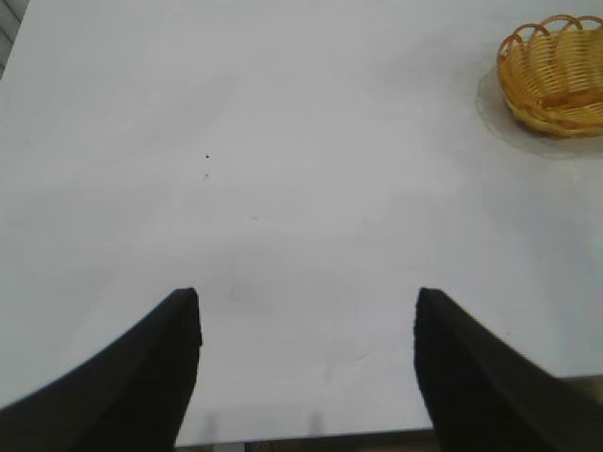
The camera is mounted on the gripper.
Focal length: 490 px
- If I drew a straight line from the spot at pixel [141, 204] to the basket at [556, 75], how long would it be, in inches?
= 14.6
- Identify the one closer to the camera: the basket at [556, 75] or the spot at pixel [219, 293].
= spot at pixel [219, 293]
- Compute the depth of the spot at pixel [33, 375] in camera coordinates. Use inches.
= 13.3
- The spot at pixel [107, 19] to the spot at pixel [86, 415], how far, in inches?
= 21.1
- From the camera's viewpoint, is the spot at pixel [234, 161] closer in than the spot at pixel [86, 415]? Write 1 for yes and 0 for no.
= 0
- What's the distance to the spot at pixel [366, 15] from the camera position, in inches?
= 19.7
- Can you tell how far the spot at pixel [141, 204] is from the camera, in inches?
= 15.8
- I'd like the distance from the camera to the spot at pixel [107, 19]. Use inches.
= 20.4
